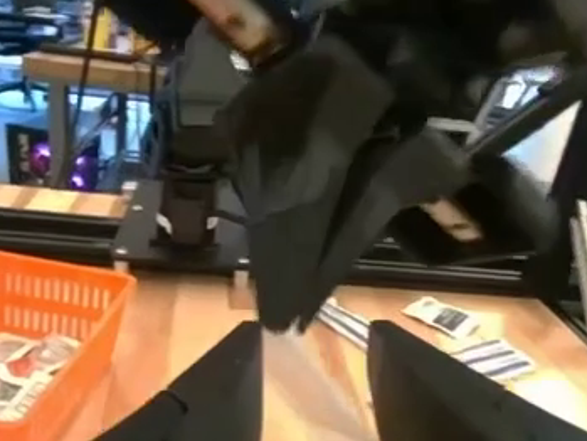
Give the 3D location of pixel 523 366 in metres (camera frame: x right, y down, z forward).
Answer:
(0.188, 0.120, 0.447)

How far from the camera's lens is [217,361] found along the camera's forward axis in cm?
8.4

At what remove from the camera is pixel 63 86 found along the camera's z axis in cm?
169.1

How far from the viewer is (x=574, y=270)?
555 mm

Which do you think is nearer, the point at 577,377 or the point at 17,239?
the point at 577,377

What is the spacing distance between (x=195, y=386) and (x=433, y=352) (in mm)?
39

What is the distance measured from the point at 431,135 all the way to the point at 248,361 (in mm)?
121

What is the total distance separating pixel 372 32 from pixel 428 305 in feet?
1.28

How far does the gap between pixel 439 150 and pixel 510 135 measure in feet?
1.18

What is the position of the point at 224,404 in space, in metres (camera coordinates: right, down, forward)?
(-0.009, 0.024, 0.068)

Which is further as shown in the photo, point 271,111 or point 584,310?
point 584,310

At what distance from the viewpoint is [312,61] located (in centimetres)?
16.6

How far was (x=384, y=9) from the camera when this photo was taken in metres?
0.17

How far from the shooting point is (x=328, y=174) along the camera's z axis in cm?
16.5

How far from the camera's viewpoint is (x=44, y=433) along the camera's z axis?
0.892 feet

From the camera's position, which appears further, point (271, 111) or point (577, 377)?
point (577, 377)

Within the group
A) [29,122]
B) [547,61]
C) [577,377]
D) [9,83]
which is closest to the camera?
[547,61]

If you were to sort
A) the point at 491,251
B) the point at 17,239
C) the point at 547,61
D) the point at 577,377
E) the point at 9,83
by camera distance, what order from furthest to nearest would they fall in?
1. the point at 9,83
2. the point at 17,239
3. the point at 577,377
4. the point at 491,251
5. the point at 547,61

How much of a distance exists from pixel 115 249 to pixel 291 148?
364mm

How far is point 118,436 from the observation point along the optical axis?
0.196 ft

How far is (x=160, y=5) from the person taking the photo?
165mm

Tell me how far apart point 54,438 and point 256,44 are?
0.25 meters

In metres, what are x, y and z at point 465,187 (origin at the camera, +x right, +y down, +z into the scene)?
(0.065, -0.012, 0.210)
